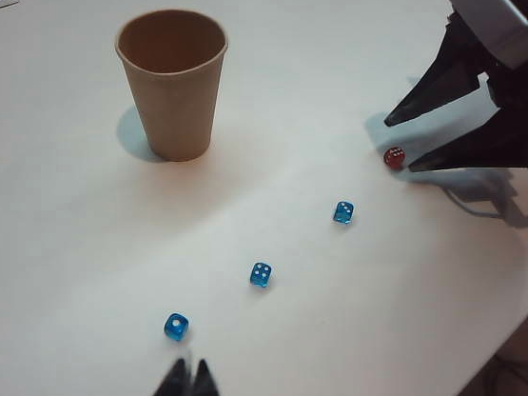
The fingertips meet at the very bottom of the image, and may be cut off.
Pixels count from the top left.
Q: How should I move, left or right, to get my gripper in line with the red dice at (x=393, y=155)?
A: right
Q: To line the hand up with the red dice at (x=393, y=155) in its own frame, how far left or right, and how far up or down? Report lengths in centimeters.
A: 13.6 centimeters to the right, 5.5 centimeters down
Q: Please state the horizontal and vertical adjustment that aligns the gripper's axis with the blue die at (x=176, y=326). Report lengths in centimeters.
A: 2.5 centimeters to the left, 10.8 centimeters down
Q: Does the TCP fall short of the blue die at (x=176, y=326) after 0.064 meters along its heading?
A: yes
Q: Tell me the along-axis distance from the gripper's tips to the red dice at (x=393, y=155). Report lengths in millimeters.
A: 260 millimeters
